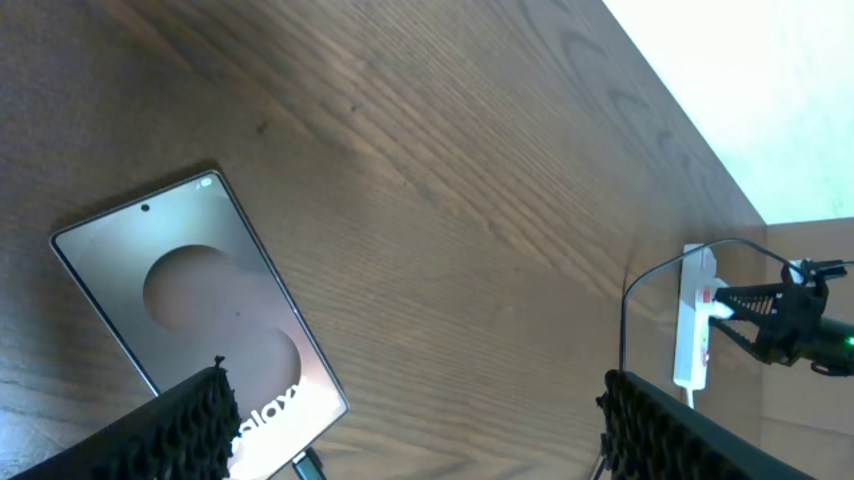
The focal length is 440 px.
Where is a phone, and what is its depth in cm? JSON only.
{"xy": [167, 262], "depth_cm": 20.9}
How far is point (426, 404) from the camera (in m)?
0.32
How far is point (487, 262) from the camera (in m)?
0.37
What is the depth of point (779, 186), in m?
0.82
